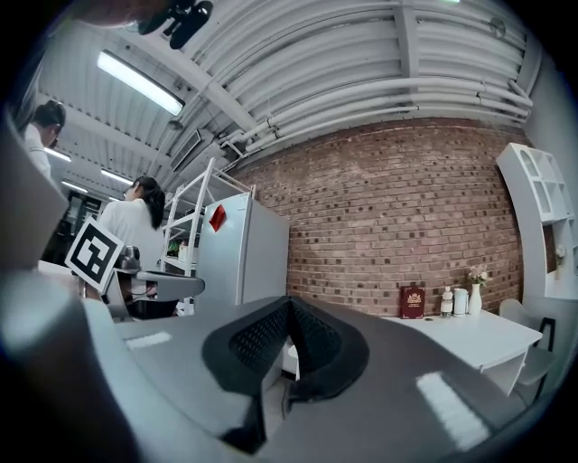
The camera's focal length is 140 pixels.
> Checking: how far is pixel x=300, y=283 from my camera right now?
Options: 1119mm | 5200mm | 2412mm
1119mm
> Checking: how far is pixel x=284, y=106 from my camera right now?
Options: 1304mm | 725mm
1304mm
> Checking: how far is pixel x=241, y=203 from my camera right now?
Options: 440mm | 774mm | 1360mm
774mm
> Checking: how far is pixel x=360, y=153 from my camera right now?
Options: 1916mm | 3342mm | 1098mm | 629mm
1098mm
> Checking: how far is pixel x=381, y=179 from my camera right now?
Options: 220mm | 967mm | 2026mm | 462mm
967mm
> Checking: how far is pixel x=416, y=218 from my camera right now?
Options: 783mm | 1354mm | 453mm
783mm
